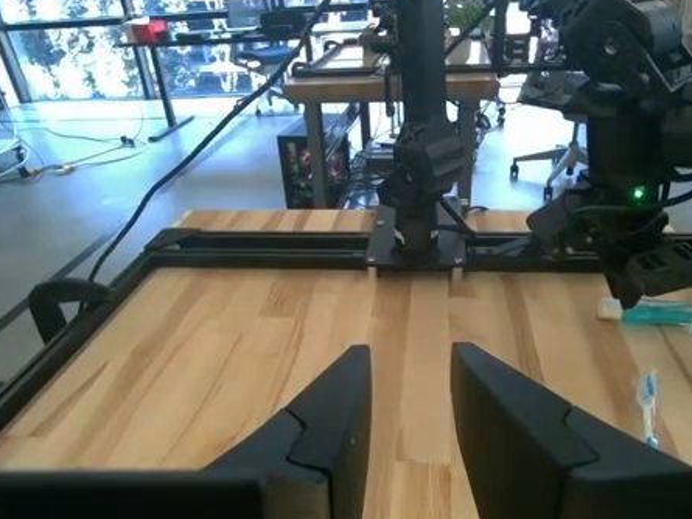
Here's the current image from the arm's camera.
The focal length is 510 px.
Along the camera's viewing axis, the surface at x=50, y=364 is 53.1 cm out.
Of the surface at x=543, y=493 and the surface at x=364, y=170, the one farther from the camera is the surface at x=364, y=170.
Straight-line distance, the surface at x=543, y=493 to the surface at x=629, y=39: 39.6 cm.
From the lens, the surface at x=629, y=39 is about 35.8 cm away.
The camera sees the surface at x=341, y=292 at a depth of 62.1 cm.
